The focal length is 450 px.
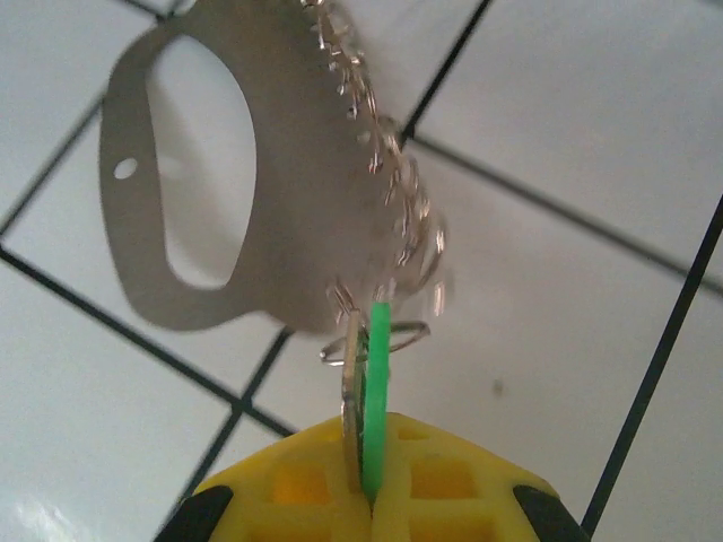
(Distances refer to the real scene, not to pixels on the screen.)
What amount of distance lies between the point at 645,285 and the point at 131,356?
15.8cm

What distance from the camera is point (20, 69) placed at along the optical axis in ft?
0.525

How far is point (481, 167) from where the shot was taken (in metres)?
0.145

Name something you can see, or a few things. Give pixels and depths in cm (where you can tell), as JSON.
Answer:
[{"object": "small wire ring", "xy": [414, 328]}, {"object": "tiled floor", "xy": [588, 102], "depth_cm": 14.9}, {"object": "green key", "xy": [380, 373], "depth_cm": 6.0}, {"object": "silvery key", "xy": [354, 378]}, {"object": "chain", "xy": [398, 181]}]

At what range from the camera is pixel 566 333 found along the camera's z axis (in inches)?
5.19

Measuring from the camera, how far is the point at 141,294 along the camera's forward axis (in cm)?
13.9

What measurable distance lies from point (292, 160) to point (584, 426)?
0.392ft

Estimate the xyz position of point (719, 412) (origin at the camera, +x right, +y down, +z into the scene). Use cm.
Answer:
(10.2, 3.9, 12.5)

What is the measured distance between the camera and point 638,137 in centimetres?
14.5

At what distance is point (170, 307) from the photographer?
138 millimetres

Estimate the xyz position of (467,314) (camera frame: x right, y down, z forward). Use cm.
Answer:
(3.2, 1.2, 13.4)

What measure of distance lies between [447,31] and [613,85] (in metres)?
0.060

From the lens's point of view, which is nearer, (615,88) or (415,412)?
(415,412)

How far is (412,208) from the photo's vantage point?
0.141m

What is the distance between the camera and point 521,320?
13.3 cm

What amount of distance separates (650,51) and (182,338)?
18.3 cm

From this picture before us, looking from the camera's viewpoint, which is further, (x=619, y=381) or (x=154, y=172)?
(x=154, y=172)

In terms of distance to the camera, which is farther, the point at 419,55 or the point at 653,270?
the point at 419,55
